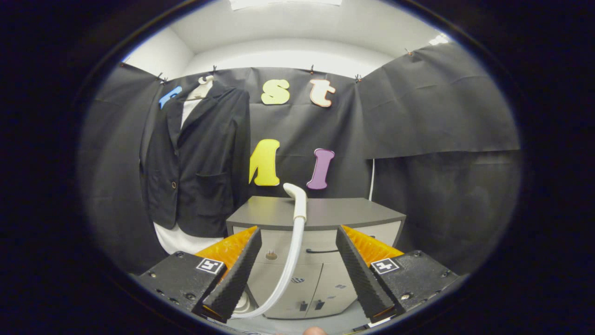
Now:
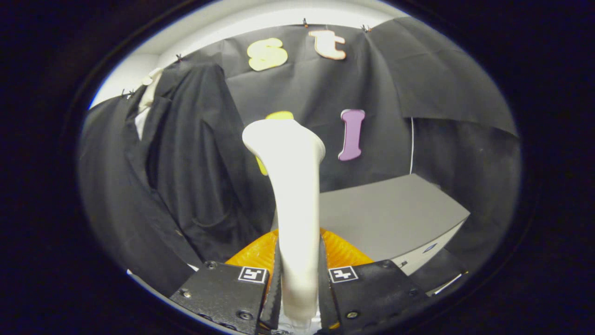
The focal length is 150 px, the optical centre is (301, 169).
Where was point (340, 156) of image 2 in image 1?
[308, 184]
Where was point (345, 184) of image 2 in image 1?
hidden
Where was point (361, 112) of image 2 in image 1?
[332, 153]
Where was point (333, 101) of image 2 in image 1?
[312, 139]
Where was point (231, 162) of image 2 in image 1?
[235, 147]
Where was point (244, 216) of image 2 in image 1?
[227, 182]
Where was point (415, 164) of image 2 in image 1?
[372, 199]
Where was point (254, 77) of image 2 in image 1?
[261, 108]
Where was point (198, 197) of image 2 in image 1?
[207, 158]
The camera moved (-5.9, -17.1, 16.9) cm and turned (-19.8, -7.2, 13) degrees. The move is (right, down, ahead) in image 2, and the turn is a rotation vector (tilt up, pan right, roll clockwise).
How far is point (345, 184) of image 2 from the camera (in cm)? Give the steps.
Match in image 1: hidden, so can't triangulate
Depth ≈ 81.4 cm
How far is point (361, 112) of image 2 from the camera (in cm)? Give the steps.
Match in image 1: (332, 153)
Lens distortion: too large to triangulate
Depth ≈ 65.4 cm
